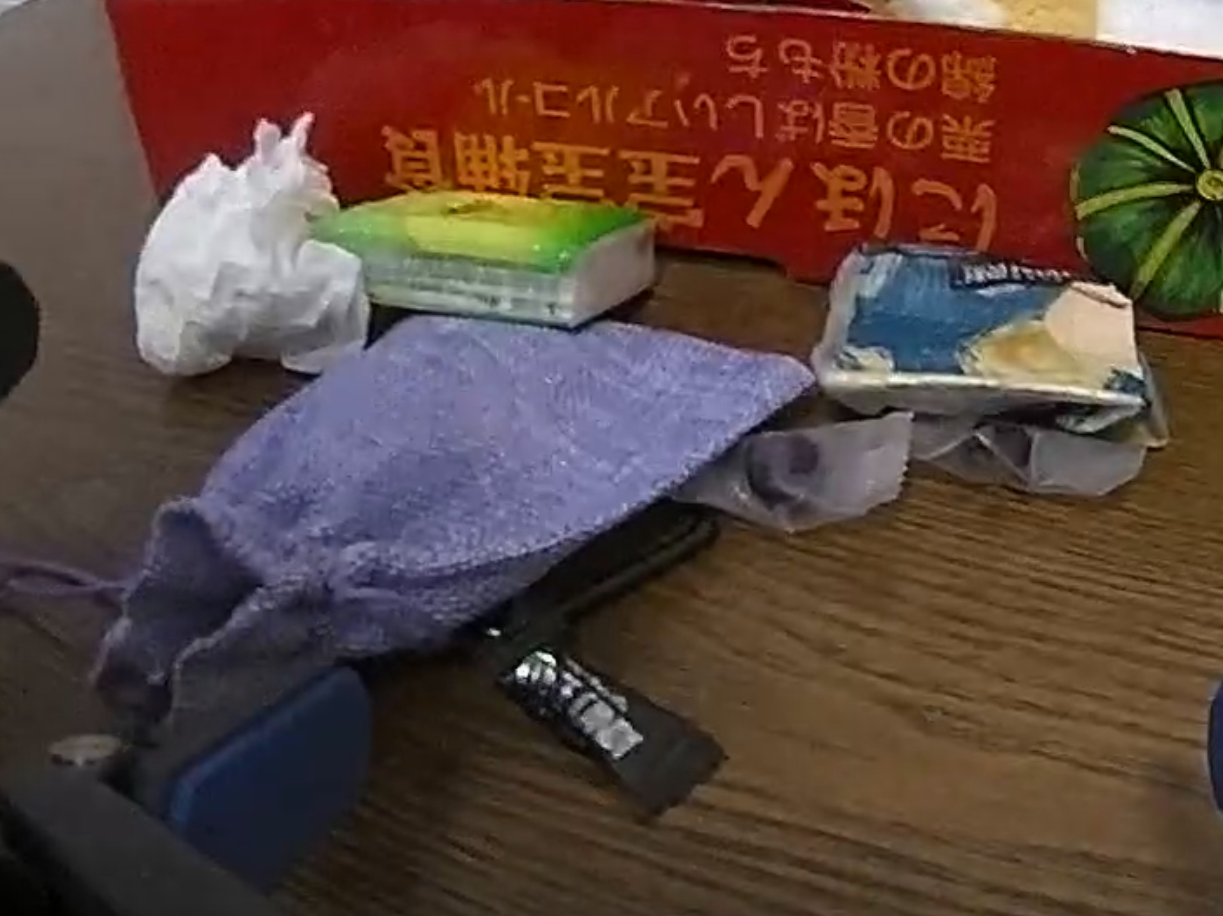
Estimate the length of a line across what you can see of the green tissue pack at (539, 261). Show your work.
Physical size ≈ 7.3 cm
Endpoints: (339, 244), (656, 272)
Apparent size = √((656 − 339)² + (272 − 244)²) = 318 px
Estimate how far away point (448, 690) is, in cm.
21.1
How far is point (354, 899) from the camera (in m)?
0.18
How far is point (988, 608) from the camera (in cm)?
22.8
